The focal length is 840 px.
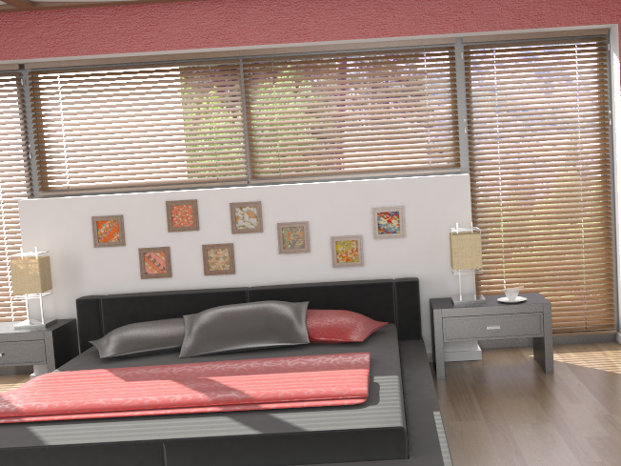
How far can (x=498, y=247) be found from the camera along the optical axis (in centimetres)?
561

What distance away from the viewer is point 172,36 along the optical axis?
18.1ft

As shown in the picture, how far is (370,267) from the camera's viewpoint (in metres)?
5.42

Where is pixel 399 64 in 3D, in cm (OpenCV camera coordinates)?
(60, -113, 563)

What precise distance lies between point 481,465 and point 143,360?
201cm

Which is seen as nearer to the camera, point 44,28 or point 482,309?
point 482,309

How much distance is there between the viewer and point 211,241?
5.49m

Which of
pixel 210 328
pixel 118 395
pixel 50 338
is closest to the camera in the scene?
pixel 118 395

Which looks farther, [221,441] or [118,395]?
[118,395]

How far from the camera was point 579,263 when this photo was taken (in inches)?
219

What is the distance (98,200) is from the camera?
5.54 metres

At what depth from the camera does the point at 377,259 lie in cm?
541

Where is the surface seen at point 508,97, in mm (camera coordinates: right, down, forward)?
(1313, -900, 5542)

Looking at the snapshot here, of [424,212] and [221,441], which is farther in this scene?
[424,212]

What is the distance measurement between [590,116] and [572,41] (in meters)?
0.51

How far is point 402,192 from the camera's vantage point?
5.37 m

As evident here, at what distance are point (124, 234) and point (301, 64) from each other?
1601 millimetres

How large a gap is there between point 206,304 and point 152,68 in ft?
5.44

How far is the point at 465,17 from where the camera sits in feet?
17.5

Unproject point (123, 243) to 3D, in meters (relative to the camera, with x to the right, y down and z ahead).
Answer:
(-1.20, 0.07, 5.54)

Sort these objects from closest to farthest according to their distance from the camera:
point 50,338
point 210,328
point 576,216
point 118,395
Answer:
1. point 118,395
2. point 210,328
3. point 50,338
4. point 576,216

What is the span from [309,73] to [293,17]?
386 mm

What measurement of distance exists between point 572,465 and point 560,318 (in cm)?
230
